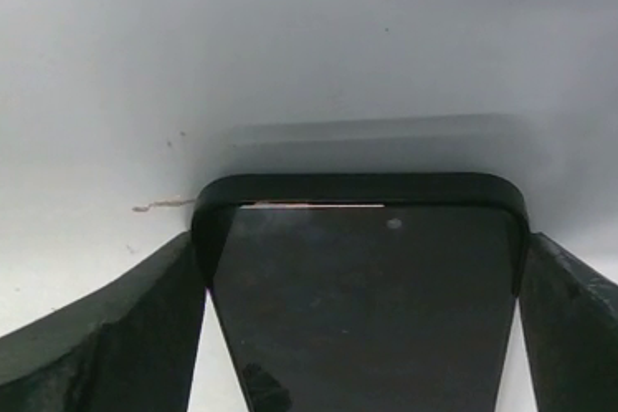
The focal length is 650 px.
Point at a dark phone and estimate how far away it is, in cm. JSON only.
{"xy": [362, 290], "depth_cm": 14.7}
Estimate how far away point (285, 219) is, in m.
0.13
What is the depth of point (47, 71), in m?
0.12
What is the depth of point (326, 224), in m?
0.13
